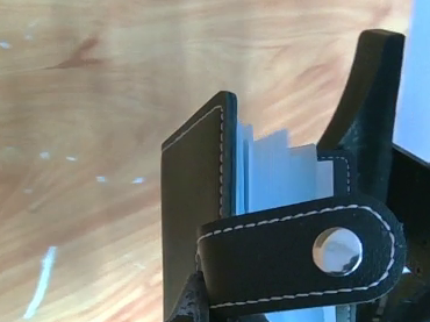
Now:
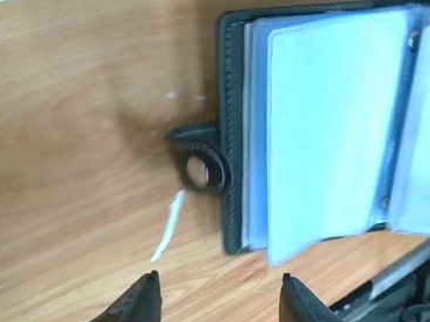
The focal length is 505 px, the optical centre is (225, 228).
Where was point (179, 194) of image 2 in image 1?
[51, 250]
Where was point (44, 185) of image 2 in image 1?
out of view
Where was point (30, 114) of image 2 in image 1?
out of view
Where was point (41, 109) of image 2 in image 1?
out of view
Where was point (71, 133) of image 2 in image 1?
out of view
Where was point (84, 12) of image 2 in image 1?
out of view
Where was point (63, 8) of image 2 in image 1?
out of view
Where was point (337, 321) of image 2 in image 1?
on the gripper
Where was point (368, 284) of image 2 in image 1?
out of view
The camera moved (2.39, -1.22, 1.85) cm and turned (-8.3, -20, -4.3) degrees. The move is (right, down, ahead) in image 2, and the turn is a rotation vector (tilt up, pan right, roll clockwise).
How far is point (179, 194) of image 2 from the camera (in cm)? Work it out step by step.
In image 1: (51, 250)
Lens distortion: small
With the camera's turn undone = (51, 250) rotated by (8.3, 20, 4.3) degrees = (235, 171)
Parallax in x = 235 - 179 = 56 px
Pixels from centre = 235 - 225 = 10 px
Depth = (focal length * move right - pixels from centre * move ahead) / parallax = (505 * 2.39 - 10 * 1.85) / 56 = (1206.95 - 18.5) / 56 = 1188.45 / 56 = 21.2 cm
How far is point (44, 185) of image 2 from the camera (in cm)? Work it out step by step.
In image 1: out of view, so can't triangulate
Depth: about 17.8 cm
